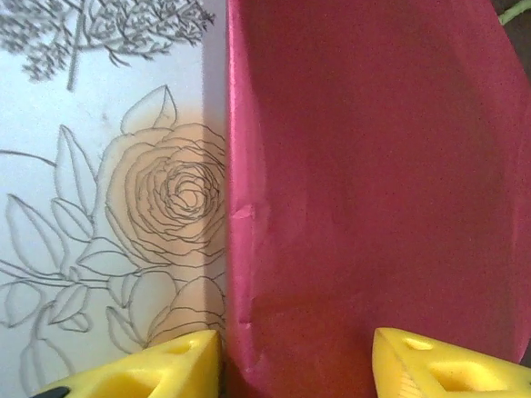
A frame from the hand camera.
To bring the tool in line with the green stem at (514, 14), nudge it right.
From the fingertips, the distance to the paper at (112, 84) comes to 7.9 centimeters.
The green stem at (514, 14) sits 18.2 centimeters from the camera.
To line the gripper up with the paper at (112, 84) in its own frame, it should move 4.3 centimeters left and 6.4 centimeters up.
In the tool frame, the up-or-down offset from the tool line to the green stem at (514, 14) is 8.8 centimeters up.
